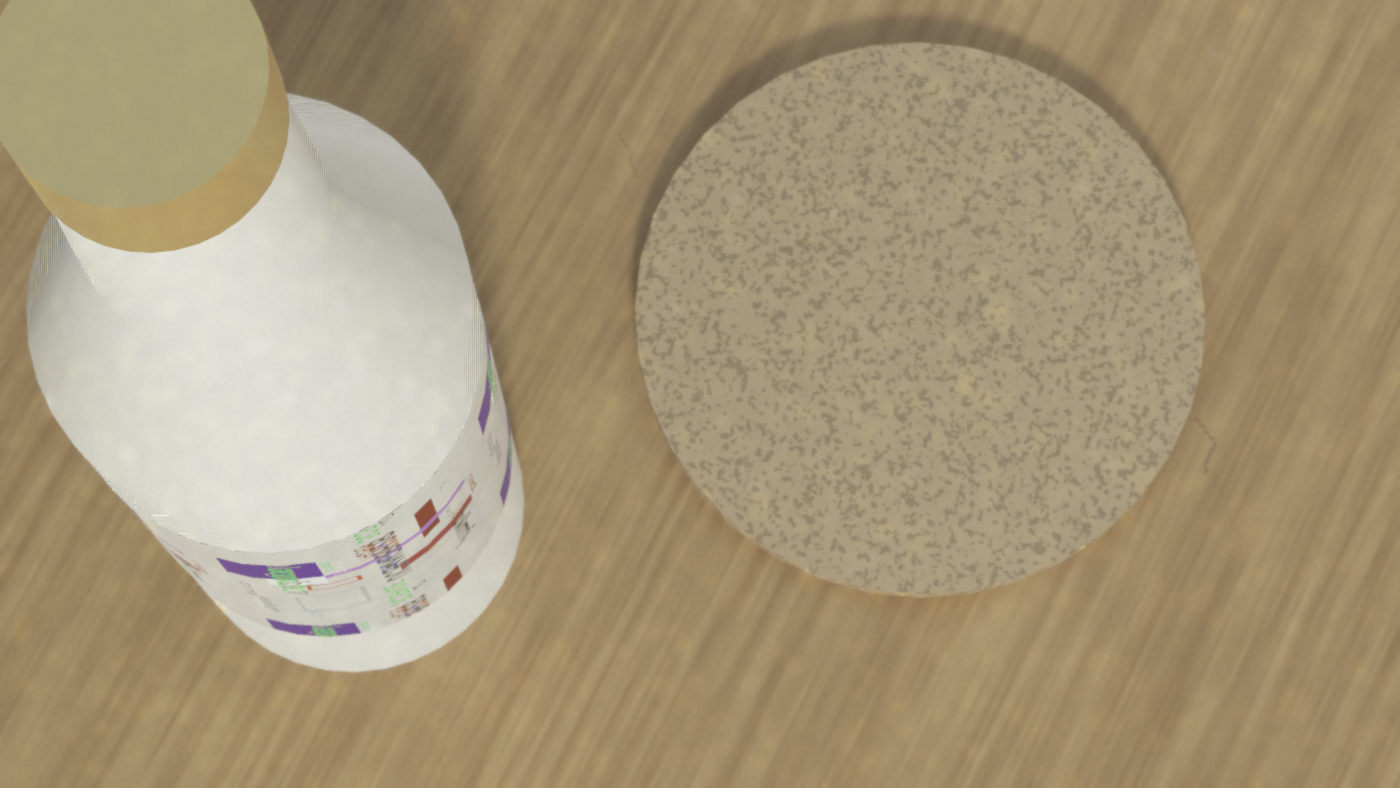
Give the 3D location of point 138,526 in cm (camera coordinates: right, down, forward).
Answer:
(-10.0, 2.4, 54.7)

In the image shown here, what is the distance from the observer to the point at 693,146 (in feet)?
1.85

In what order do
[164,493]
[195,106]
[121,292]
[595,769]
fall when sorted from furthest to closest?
[595,769] > [164,493] > [121,292] > [195,106]

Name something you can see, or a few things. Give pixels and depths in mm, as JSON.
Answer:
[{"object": "bottle", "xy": [259, 329], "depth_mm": 372}]

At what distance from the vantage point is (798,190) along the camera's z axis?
1.831 ft

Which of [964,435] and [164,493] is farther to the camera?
[964,435]

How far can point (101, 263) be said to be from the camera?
0.35m

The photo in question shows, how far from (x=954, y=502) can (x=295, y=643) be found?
11.9cm

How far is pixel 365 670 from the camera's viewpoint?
0.54m

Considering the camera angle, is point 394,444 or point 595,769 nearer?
point 394,444

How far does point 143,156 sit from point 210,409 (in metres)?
0.07

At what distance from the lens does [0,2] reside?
570 millimetres

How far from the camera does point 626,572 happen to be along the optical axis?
54.6 cm

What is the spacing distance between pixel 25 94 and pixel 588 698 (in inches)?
9.41

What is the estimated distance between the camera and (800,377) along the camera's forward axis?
0.55 metres

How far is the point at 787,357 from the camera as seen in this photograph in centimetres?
55.1

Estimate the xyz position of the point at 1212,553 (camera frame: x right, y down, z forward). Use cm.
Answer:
(9.1, 2.8, 54.7)

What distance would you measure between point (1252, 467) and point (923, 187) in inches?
3.06
